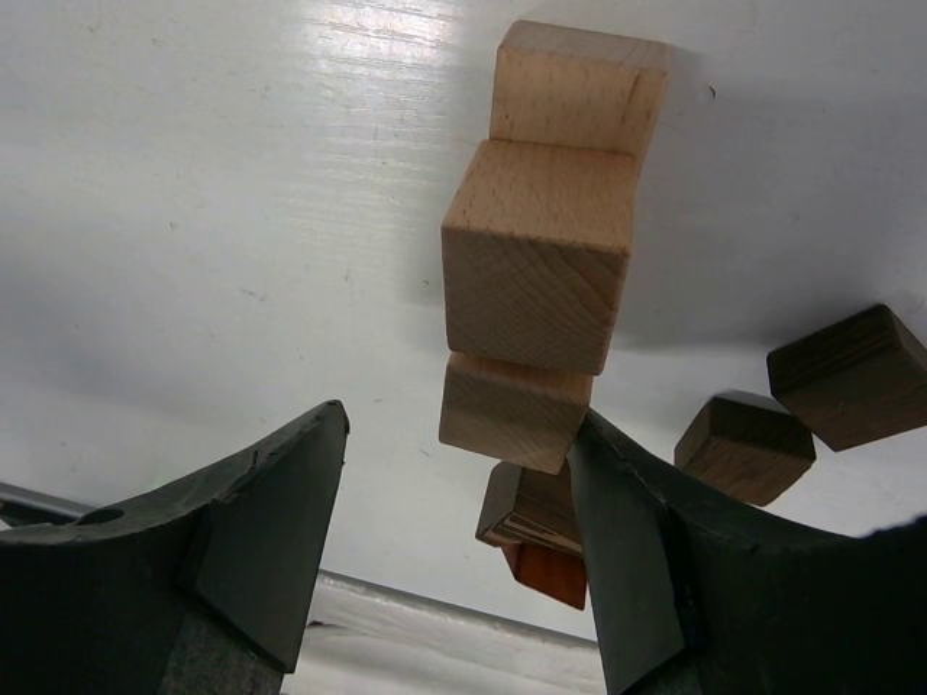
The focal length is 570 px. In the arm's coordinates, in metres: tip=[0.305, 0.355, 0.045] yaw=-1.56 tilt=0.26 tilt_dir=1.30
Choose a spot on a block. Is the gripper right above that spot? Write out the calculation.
Block: pixel (850, 380)
Going straight down, the gripper lands at: (484, 334)
Error right in the image ~ 0.091 m
Error up in the image ~ 0.019 m, ignoring height (the point only appears below the landing spot because of the viewpoint)
Image right, in the arm's axes = (cos(yaw), sin(yaw)) = (cos(-1.56), sin(-1.56)) = (0.011, -1.000)
Image up, in the arm's axes = (-sin(yaw), cos(yaw)) = (1.000, 0.011)
Move = error right * image right + error up * image up = 0.091 * (0.011, -1.000) + 0.019 * (1.000, 0.011) = (0.020, -0.091) m
Goal = tip + move = (0.305, 0.355) + (0.020, -0.091) = (0.325, 0.264) m
Distance to move = sqrt(0.020**2 + (-0.091)**2) = 0.093 m
Lined up (within 0.02 m)? 0.093 >= 0.02, so no
